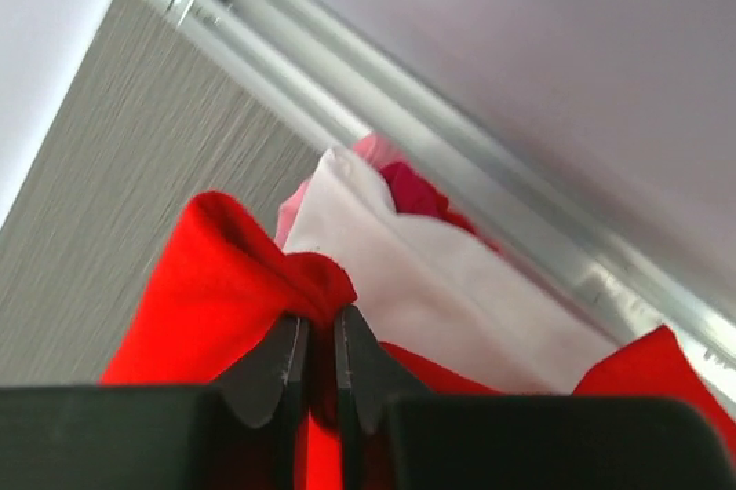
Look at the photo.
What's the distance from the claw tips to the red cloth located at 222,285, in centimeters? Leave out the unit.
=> 3
